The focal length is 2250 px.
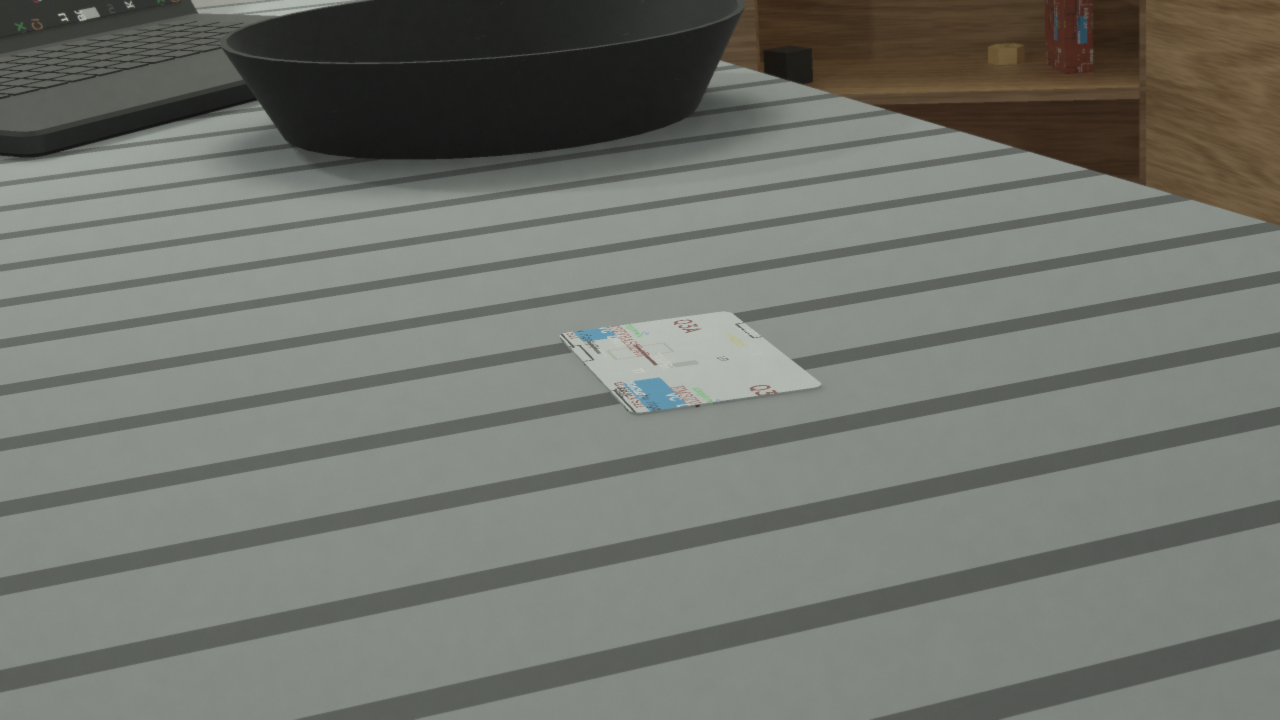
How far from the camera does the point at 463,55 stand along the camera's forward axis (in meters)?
1.131

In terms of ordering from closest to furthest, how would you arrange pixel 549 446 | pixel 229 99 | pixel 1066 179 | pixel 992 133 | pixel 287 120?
pixel 549 446, pixel 1066 179, pixel 287 120, pixel 229 99, pixel 992 133

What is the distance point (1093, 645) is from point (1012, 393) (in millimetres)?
163

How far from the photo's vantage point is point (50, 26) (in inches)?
51.19

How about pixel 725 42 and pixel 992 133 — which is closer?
pixel 725 42

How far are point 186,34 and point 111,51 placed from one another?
6.0cm

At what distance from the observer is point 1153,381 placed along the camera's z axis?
1.953ft

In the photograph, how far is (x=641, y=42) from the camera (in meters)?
0.937

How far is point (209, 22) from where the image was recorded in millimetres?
1333

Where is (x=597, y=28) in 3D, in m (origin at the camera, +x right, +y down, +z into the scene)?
(-0.021, -0.166, 1.122)

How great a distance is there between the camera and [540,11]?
3.723ft

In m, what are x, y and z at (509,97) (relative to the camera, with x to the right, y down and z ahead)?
(-0.054, -0.109, 0.929)

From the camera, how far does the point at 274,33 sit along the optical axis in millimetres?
1075

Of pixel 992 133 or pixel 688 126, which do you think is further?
pixel 992 133

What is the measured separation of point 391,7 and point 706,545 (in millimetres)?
678

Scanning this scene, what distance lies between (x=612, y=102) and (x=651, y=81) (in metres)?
0.020

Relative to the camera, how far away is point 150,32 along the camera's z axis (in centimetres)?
130.7
